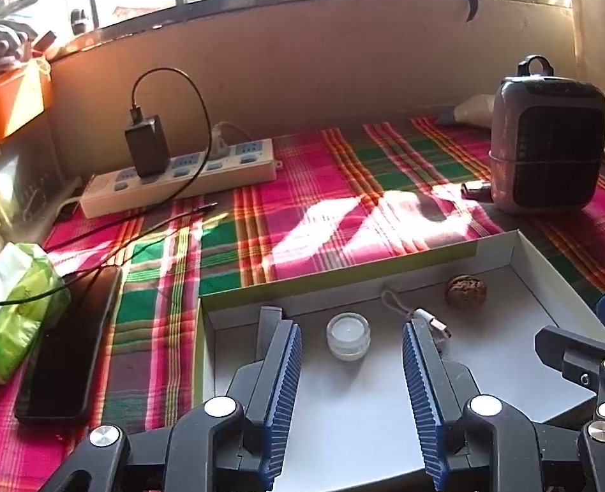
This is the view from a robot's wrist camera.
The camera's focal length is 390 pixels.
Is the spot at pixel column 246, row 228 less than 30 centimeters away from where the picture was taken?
No.
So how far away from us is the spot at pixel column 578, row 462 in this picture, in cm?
5.7 centimeters.
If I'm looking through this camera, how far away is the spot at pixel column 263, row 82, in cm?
54.5 centimeters.
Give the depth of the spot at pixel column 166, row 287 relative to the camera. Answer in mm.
326 millimeters.
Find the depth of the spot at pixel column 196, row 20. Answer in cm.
48.6 centimeters.
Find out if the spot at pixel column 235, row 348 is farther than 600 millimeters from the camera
No.
